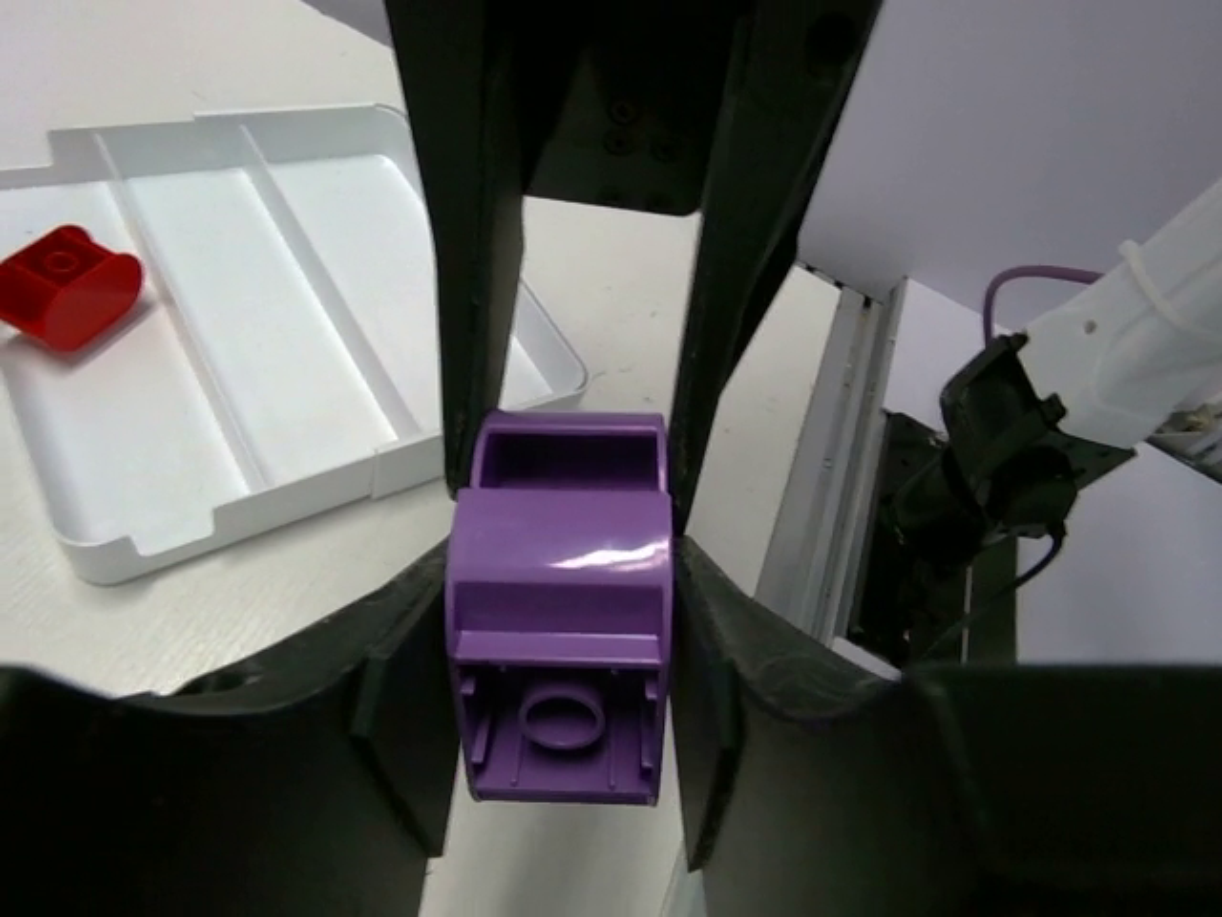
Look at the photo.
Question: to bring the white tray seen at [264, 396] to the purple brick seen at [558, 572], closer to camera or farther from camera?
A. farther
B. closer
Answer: B. closer

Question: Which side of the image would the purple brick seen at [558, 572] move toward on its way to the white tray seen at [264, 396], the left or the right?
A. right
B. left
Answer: B. left

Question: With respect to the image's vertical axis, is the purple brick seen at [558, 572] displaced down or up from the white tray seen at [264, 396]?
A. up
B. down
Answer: B. down

